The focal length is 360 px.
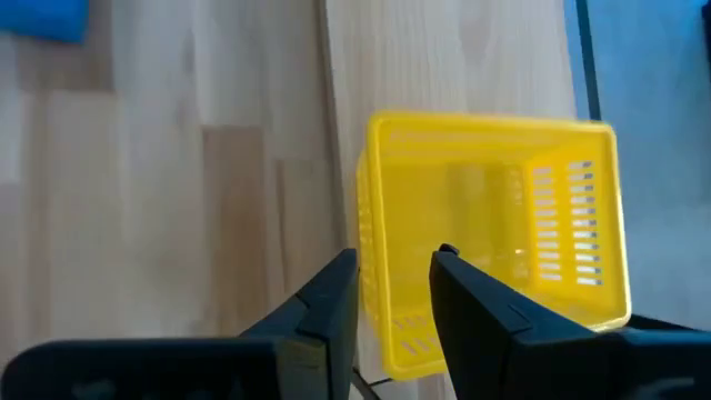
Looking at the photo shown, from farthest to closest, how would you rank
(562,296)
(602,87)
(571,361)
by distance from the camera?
(602,87) > (562,296) > (571,361)

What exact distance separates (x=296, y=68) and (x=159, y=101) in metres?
0.088

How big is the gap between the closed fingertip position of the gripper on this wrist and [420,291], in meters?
0.129

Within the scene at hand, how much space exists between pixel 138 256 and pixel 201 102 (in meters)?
0.098

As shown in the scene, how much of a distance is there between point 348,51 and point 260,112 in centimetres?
6.9

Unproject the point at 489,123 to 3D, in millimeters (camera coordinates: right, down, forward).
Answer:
(64, -39, 181)

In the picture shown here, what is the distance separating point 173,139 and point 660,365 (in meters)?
0.236

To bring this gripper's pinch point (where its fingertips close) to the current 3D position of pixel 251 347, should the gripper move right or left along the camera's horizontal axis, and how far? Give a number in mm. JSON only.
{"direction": "left", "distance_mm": 21}

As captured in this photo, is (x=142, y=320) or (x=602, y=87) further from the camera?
(x=602, y=87)

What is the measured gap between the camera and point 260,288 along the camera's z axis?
230mm

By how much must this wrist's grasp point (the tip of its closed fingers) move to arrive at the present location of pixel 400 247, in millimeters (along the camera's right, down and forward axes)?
(14, 11, 119)

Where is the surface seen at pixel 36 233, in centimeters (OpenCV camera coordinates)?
(-17.2, 1.7, 18.8)

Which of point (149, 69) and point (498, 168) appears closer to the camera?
point (149, 69)

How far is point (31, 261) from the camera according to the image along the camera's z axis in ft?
0.612

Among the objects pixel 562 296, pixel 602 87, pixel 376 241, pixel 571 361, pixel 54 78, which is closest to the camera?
pixel 571 361

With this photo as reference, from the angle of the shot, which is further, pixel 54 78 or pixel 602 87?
pixel 602 87

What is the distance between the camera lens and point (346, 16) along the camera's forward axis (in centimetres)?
21.5

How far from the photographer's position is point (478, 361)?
0.239ft

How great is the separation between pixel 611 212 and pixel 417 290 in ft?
0.399

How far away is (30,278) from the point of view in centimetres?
18.6

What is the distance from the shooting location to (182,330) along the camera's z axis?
21.2cm

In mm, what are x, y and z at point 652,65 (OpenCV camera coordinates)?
(1443, -676, 1775)

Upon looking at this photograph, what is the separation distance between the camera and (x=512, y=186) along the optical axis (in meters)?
0.253

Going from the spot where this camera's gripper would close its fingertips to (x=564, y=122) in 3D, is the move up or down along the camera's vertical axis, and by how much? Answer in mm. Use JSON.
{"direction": "up", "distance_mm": 61}

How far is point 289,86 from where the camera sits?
0.244 m

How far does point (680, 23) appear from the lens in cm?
188.1

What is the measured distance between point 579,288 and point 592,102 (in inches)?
67.23
